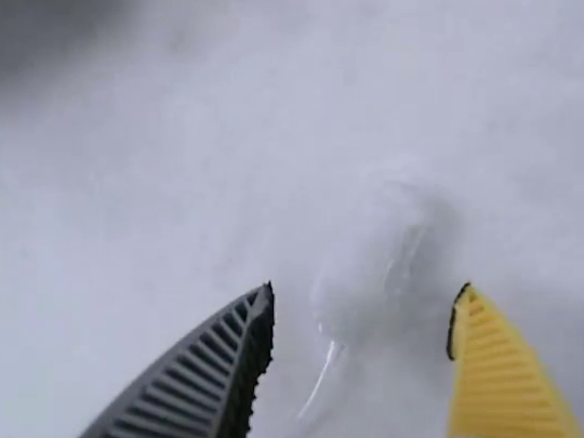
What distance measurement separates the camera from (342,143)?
143 millimetres

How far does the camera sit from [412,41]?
0.408 feet

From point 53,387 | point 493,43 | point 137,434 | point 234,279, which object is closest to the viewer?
point 137,434

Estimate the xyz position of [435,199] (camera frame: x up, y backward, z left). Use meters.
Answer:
(0.006, -0.144, -0.043)

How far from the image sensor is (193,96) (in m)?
0.149

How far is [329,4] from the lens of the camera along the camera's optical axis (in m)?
0.125

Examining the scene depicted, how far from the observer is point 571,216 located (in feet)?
0.448

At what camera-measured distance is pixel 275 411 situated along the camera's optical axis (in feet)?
0.714

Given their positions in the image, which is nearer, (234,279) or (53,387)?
(234,279)

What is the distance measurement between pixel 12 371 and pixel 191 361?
7.97 inches

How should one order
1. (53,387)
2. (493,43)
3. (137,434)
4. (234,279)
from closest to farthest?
(137,434) → (493,43) → (234,279) → (53,387)

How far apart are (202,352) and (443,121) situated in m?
0.086

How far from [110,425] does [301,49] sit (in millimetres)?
100

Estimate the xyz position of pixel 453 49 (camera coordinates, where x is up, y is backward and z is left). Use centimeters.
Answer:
(4.3, -12.3, -4.1)

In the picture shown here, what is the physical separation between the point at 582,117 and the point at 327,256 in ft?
0.279

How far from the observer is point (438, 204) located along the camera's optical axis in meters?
0.145

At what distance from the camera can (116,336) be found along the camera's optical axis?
217 millimetres

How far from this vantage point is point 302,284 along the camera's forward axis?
0.573ft

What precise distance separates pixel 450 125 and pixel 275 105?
0.050 m

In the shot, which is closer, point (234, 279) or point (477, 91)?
point (477, 91)

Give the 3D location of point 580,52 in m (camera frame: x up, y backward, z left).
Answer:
(0.040, -0.116, -0.069)

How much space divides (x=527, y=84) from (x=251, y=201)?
0.087 metres

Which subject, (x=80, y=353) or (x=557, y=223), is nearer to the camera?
(x=557, y=223)
